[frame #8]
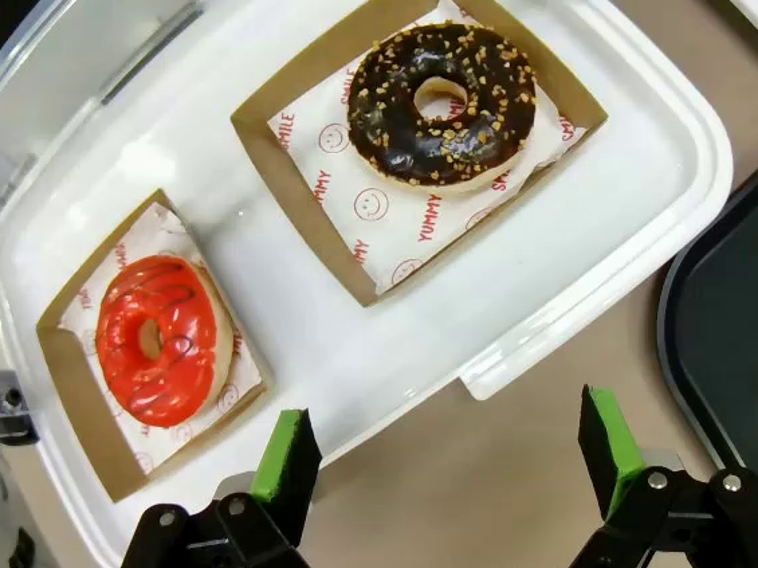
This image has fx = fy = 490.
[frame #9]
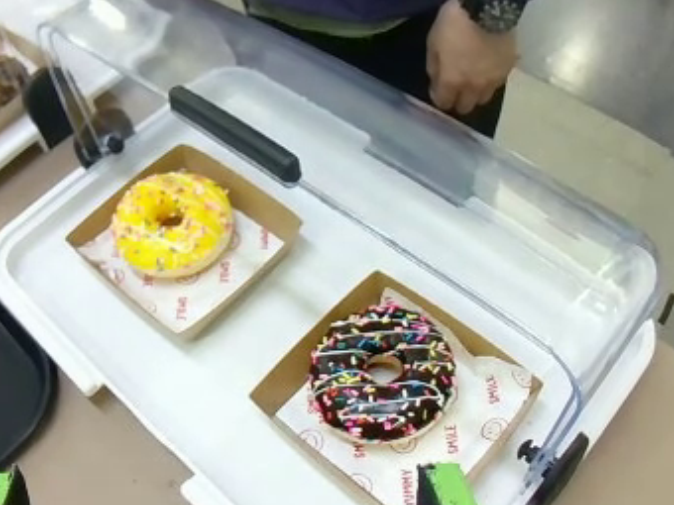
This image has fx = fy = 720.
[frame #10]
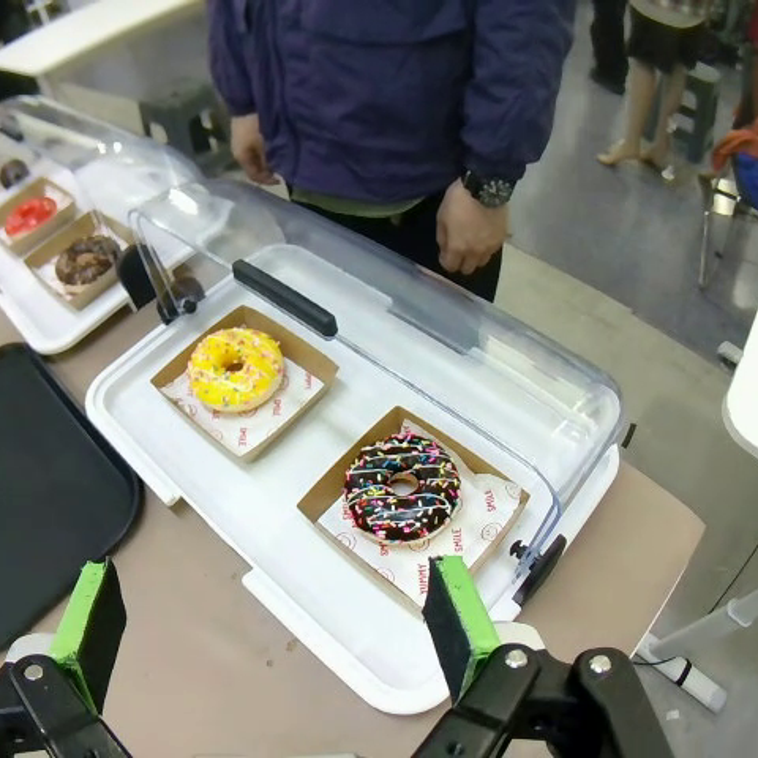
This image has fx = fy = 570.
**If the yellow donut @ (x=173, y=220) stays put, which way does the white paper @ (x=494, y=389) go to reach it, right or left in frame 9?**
Left

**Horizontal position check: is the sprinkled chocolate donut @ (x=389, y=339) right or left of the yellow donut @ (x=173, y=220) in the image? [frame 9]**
Right

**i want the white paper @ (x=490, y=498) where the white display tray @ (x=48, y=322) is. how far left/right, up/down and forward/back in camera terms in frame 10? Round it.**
48 centimetres left / 17 centimetres up / 24 centimetres forward

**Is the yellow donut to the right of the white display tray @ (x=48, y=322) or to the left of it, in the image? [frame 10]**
Right

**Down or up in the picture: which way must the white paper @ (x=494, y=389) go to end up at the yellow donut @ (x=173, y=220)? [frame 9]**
Up

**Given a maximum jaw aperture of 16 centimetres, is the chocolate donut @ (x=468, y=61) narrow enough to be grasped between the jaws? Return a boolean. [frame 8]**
True

